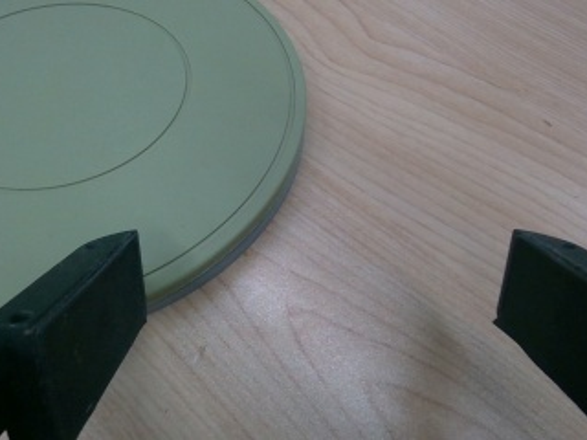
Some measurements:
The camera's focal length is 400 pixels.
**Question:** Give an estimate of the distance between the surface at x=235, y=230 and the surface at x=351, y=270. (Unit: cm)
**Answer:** 3.7 cm

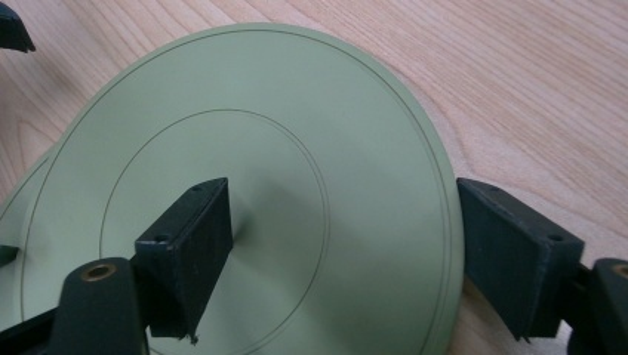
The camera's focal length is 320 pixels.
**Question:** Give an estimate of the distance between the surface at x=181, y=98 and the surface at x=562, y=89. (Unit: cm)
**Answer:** 13.1 cm

